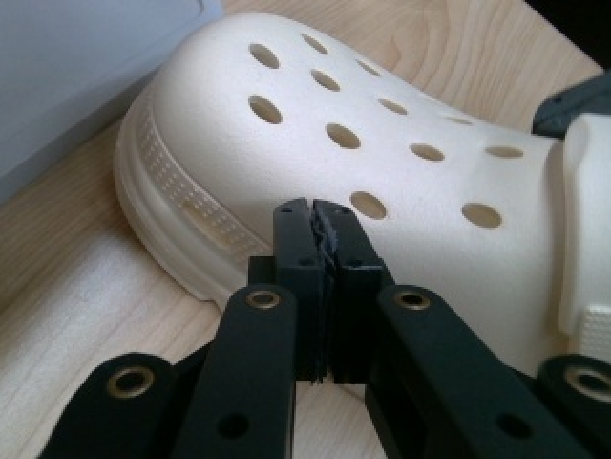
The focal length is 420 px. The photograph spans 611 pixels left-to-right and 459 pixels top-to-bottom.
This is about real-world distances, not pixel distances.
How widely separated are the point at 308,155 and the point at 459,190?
0.037 m

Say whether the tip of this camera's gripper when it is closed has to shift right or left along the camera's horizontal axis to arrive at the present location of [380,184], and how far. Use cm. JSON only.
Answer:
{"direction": "right", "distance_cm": 1.9}

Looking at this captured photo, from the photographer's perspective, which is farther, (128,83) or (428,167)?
(128,83)

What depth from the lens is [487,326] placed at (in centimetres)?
9.9

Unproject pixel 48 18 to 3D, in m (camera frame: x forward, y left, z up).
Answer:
(0.156, 0.102, 0.084)

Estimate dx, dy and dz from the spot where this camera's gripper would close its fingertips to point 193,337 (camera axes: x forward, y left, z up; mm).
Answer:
(24, 38, -29)

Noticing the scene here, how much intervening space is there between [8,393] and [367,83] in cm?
14.1

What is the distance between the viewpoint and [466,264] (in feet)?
0.317

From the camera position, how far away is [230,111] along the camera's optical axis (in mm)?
102

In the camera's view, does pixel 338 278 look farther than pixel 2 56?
No

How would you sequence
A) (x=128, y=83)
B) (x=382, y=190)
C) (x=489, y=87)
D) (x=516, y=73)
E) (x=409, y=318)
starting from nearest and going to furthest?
(x=409, y=318) < (x=382, y=190) < (x=128, y=83) < (x=489, y=87) < (x=516, y=73)

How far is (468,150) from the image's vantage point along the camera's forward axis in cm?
11.4

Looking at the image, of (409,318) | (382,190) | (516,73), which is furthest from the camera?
(516,73)

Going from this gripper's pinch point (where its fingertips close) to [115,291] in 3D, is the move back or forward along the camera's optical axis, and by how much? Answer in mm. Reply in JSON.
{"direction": "forward", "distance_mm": 19}

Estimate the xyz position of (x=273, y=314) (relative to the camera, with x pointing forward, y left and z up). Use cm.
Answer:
(6.7, 0.5, -1.4)

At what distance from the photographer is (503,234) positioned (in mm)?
109

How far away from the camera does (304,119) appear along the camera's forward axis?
108mm

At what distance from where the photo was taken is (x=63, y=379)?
11.6cm

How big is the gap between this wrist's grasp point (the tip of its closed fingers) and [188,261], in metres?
0.041

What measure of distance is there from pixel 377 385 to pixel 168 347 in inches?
3.16

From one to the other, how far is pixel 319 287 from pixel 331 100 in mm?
63

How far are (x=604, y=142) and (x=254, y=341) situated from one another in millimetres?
98

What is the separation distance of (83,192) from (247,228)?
0.249ft

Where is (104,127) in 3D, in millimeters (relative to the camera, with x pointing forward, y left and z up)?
(156, 79, 40)

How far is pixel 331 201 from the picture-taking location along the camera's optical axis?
0.335ft

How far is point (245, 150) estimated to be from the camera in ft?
0.331

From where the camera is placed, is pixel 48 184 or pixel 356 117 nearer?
pixel 356 117
